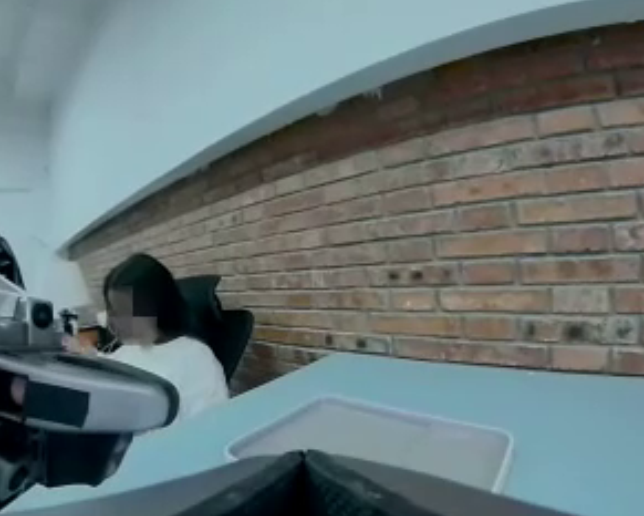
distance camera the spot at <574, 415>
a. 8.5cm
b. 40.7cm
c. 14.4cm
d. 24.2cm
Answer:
b
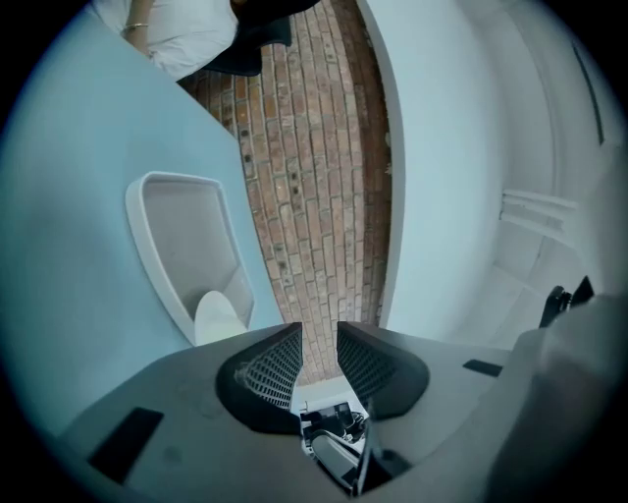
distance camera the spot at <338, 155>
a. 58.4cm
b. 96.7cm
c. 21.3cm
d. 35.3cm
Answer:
a
